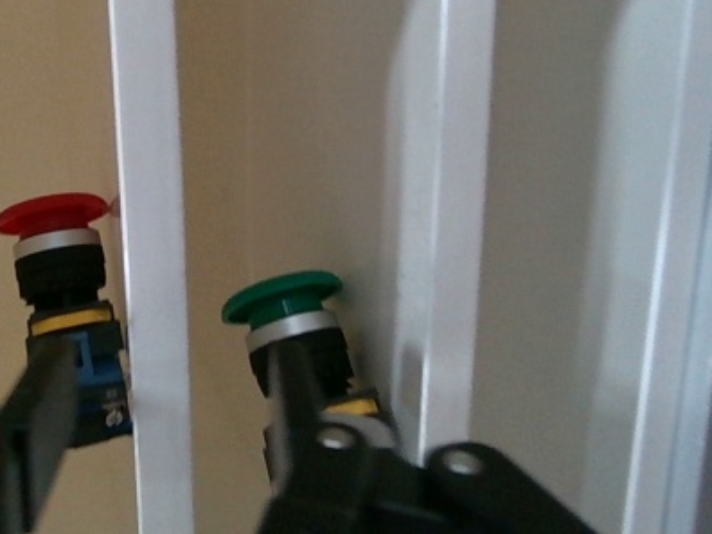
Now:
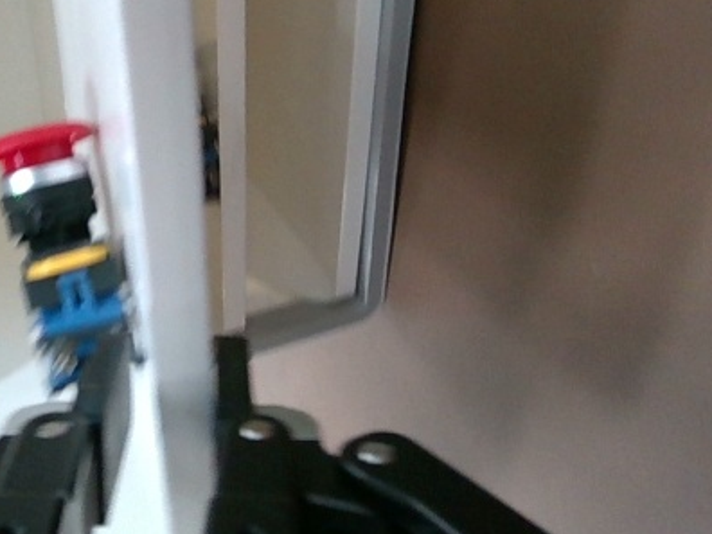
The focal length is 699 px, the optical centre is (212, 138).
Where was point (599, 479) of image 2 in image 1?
out of view
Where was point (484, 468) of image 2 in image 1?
out of view
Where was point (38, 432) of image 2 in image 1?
on the gripper
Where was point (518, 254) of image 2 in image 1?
out of view
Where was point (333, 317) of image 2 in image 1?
out of view
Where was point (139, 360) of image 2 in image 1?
moved
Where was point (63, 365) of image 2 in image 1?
moved
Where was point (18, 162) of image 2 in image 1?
moved
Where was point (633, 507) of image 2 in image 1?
out of view
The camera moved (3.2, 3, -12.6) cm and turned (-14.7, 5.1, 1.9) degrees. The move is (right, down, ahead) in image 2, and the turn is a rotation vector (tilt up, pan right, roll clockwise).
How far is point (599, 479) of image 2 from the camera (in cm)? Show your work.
In image 1: out of view, so can't triangulate
Depth ≈ 25.3 cm
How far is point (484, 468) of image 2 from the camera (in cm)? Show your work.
In image 1: out of view, so can't triangulate
Depth ≈ 31.7 cm
